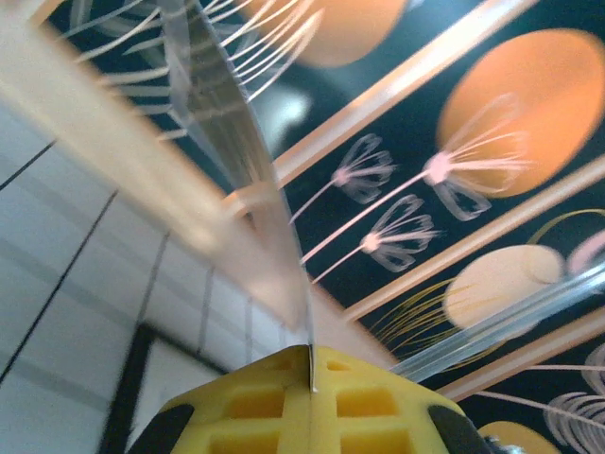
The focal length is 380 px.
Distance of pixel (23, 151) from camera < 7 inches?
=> No
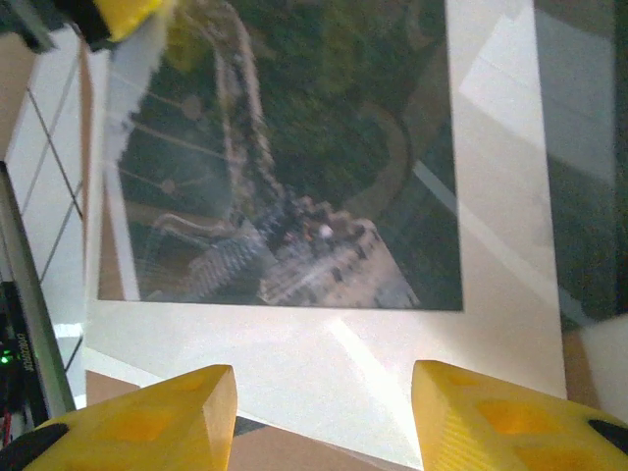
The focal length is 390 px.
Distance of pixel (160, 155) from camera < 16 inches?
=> Yes
